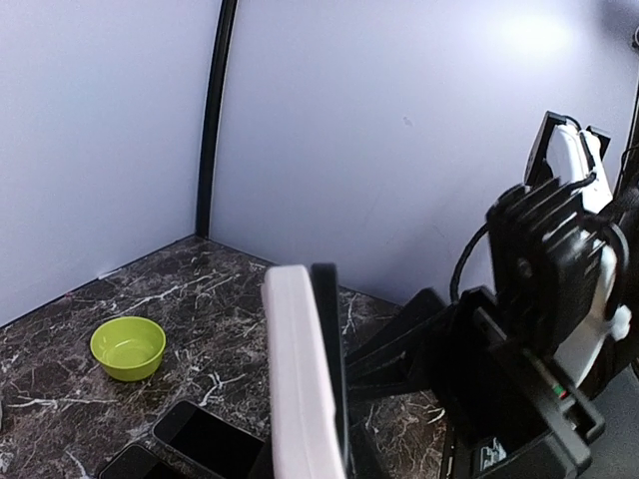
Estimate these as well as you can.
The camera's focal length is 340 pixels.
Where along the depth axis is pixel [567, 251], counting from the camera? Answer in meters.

About 0.069 meters.

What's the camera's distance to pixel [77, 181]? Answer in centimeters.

54.9 centimeters or so.

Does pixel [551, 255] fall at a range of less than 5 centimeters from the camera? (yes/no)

no

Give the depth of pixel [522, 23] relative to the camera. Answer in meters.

0.514 meters.

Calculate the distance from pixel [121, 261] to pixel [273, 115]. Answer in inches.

roughly 20.1 inches

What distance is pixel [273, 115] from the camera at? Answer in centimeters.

The depth is 81.0 centimeters.

